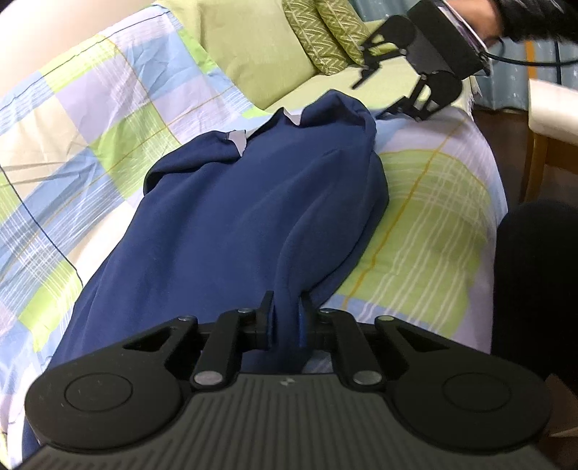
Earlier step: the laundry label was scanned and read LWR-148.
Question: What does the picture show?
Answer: A gripper holds part of a navy cloth spread over a pastel checked sheet, while another gripper reaches in from the upper right near green cushions.

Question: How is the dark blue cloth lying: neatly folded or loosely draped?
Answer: Loosely draped

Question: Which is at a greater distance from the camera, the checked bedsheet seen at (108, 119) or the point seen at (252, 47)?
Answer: The point seen at (252, 47).

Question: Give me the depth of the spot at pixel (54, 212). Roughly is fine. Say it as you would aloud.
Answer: Thirty-six centimetres.

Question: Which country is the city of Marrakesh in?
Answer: Morocco

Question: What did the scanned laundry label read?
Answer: LWR-148

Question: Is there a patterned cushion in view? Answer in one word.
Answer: Yes

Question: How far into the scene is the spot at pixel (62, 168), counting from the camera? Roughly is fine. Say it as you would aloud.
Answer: Thirty-six centimetres.

